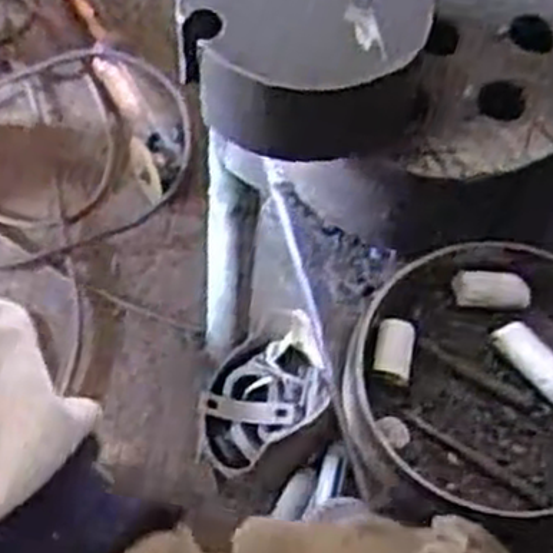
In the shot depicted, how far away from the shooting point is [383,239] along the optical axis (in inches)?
14.53

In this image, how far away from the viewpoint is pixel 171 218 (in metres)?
1.377

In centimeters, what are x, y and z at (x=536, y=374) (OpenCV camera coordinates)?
(8.3, 3.1, 34.3)

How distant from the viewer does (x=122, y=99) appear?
1.460 meters

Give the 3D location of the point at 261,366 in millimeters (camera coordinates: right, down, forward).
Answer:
(-17, 103, 1228)

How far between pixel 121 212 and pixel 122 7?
354 mm

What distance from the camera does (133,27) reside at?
1.561 meters

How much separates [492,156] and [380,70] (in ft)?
0.167

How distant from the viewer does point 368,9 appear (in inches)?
12.55

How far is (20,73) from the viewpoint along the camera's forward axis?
4.925ft

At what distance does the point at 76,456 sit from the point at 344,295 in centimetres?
12.8

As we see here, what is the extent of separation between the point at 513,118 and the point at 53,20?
1320 millimetres

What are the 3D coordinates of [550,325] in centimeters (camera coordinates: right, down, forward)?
(8.9, 1.6, 35.1)

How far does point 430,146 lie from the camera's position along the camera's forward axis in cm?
33.3

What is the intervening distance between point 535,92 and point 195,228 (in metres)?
1.033

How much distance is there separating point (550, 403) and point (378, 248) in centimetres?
7.7

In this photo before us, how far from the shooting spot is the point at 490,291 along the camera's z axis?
356 mm

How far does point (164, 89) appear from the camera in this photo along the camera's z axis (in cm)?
142.7
